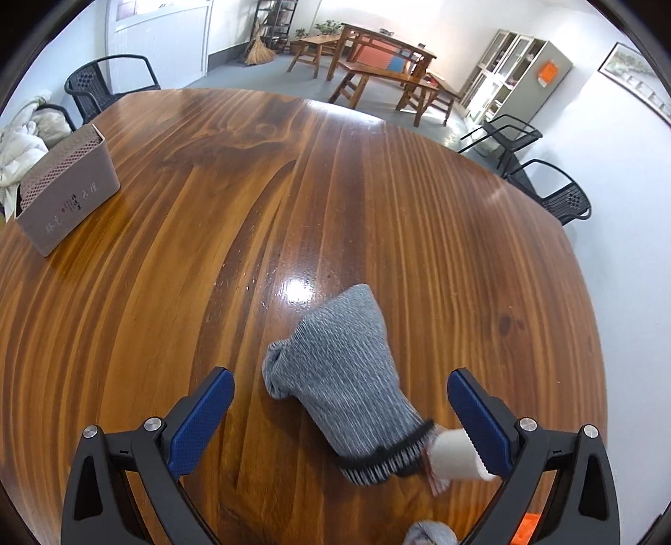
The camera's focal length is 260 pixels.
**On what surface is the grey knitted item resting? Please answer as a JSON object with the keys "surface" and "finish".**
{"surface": "wooden table", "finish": "glossy"}

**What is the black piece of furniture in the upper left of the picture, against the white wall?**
A black armchair

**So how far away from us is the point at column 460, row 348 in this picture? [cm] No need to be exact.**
20cm.

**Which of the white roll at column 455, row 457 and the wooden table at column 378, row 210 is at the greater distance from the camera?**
The wooden table.

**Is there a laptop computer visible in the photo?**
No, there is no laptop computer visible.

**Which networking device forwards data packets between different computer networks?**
A router

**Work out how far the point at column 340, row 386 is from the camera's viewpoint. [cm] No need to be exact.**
11cm.

